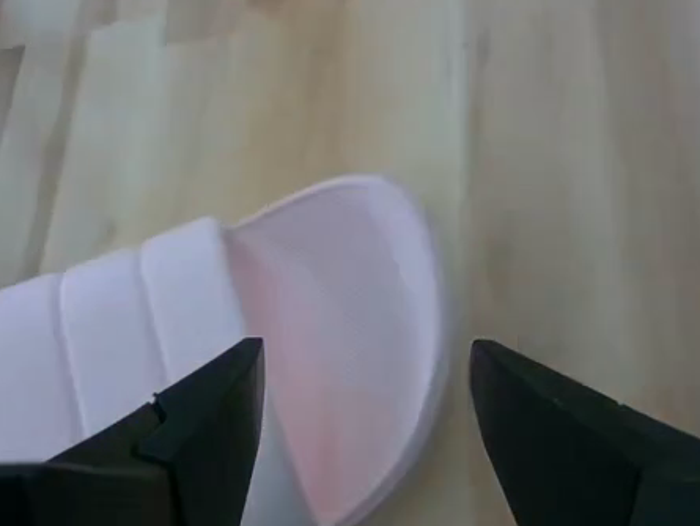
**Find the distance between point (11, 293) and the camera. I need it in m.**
Depth: 0.134m.

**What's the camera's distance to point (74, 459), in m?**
Approximately 0.056m.

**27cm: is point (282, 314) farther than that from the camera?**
nope

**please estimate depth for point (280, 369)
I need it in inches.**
Approximately 5.7in.

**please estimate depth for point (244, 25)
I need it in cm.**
21.9cm or so.

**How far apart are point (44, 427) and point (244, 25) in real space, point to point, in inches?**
I get 7.0in.

